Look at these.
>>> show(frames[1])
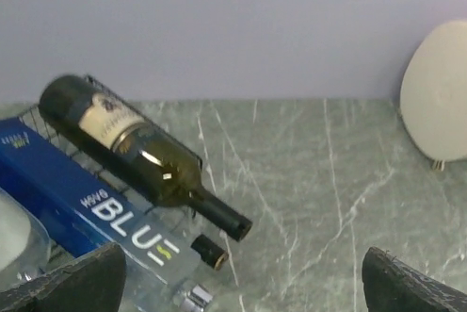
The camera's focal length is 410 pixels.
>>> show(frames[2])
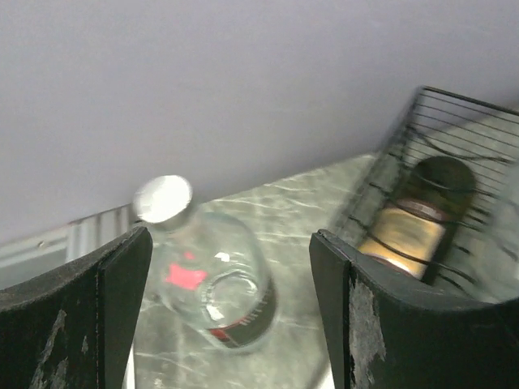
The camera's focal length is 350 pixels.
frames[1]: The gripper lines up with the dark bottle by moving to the left.
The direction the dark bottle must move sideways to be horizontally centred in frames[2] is left.
